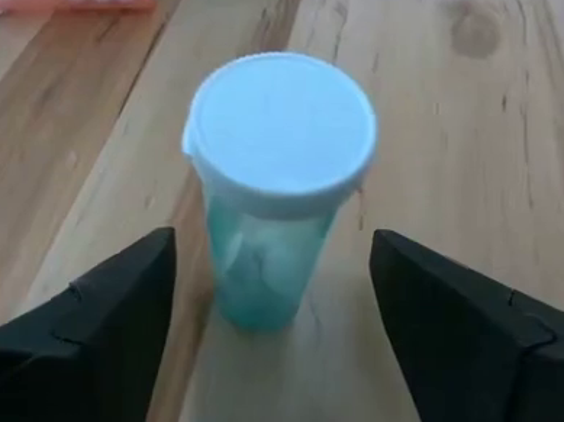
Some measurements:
> Would a ruler show the white cap at [280, 137] as wider than 5 cm? Return a boolean.
false
